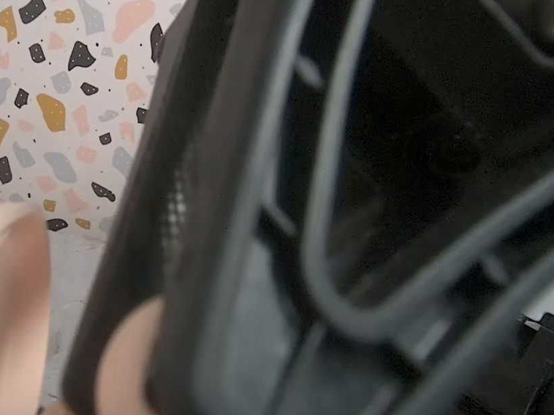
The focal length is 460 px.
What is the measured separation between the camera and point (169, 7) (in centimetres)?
60.8

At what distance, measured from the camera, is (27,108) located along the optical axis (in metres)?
0.625

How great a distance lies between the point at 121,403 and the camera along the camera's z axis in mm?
42

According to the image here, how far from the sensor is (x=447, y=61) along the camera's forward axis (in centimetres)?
7.3

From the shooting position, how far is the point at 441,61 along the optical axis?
73 millimetres
